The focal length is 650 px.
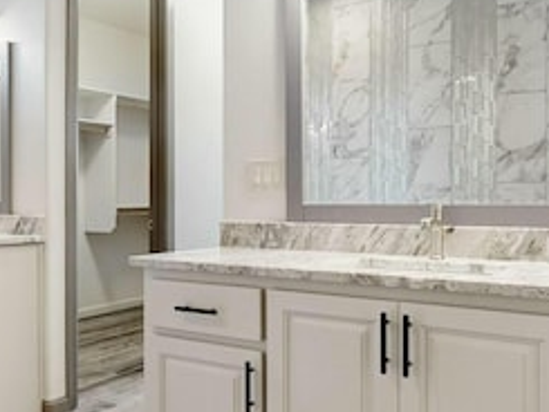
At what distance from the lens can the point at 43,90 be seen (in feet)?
10.1

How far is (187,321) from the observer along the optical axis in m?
1.98

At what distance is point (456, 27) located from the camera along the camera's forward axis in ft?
7.13

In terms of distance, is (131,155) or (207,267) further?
(131,155)

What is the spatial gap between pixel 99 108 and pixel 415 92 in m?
3.72

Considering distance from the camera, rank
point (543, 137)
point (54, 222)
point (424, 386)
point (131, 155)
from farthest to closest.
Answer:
point (131, 155), point (54, 222), point (543, 137), point (424, 386)

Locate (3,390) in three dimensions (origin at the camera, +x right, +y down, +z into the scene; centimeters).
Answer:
(-126, 86, 288)

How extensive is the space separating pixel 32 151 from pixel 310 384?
6.57 ft

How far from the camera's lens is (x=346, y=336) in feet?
5.74

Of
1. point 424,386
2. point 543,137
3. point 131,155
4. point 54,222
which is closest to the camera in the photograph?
point 424,386

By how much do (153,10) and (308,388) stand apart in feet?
9.28

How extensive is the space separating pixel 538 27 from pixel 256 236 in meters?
1.11

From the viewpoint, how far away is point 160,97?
386cm

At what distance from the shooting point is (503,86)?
83.1 inches

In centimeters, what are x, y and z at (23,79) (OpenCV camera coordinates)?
(-128, -65, 314)

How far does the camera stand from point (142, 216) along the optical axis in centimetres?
583

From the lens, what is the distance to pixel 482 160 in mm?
2139

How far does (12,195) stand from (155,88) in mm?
1133

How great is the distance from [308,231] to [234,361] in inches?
24.7

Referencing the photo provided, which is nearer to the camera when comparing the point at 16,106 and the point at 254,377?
the point at 254,377

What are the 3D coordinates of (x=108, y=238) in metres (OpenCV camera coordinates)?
(-1.49, 0.29, 5.67)

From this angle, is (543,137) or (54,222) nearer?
(543,137)

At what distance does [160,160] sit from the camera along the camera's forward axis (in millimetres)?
3891
